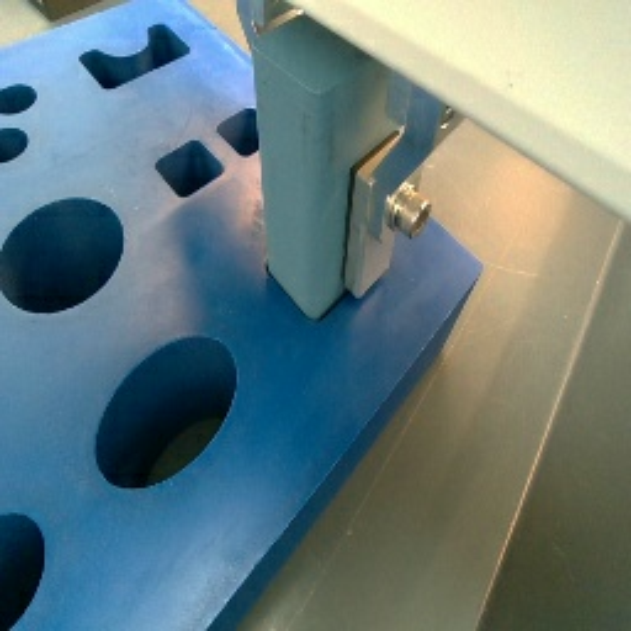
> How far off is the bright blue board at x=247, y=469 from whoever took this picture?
approximately 117 millimetres
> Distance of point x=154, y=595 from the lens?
approximately 100 millimetres
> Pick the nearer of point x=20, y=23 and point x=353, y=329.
point x=353, y=329
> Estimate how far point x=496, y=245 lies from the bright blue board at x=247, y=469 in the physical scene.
approximately 197 millimetres
